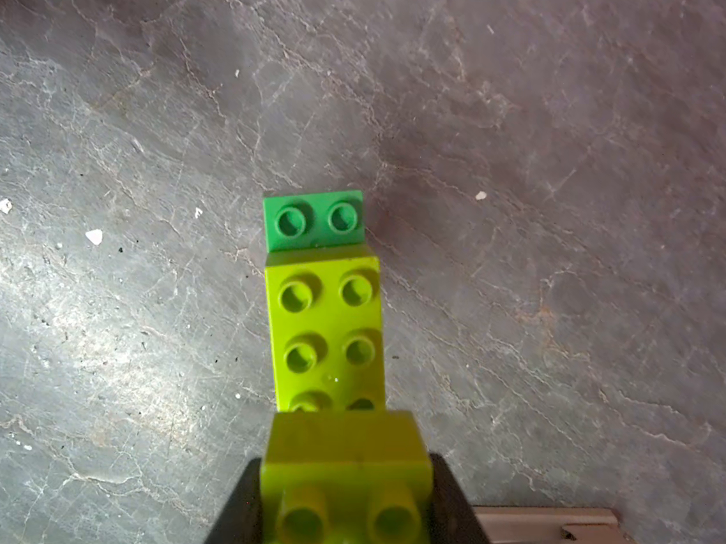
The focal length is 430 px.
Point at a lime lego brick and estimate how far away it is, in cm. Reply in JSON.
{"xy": [325, 301], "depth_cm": 11.8}
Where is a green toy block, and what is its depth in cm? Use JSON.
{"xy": [308, 221], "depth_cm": 13.2}
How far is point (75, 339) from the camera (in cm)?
25.7
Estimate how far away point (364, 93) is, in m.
0.266
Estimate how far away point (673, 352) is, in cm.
33.4
